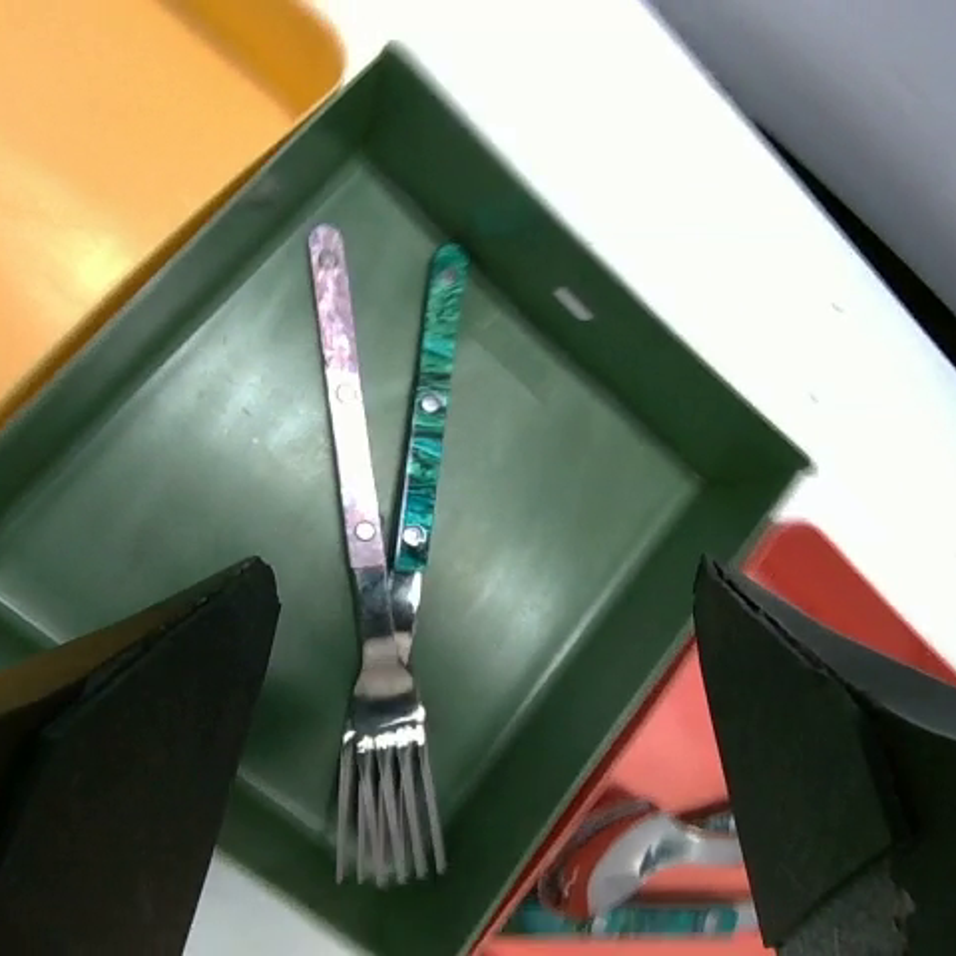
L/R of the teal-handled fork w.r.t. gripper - left
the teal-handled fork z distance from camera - 26 cm
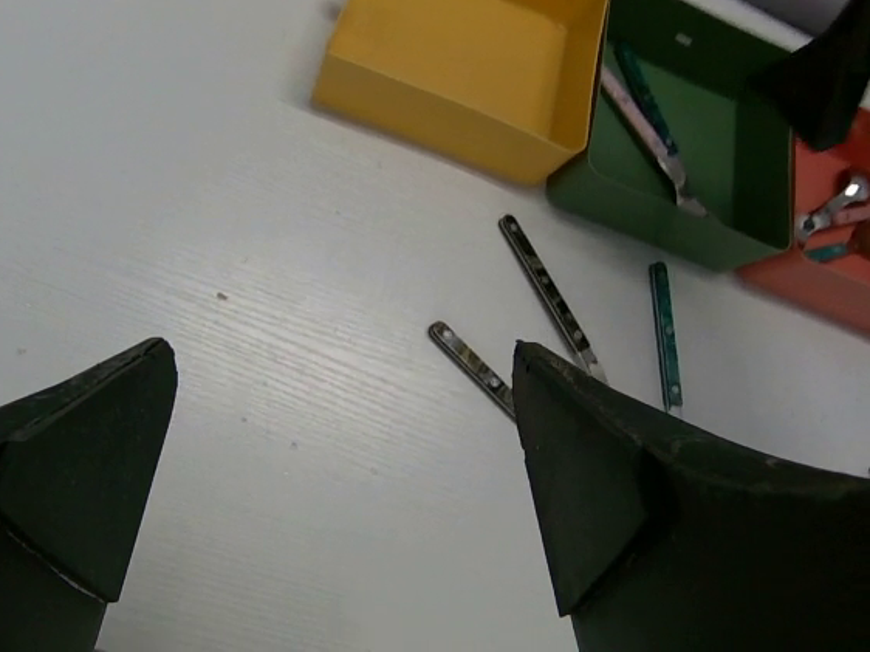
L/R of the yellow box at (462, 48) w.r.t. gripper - right
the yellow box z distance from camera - 51 cm
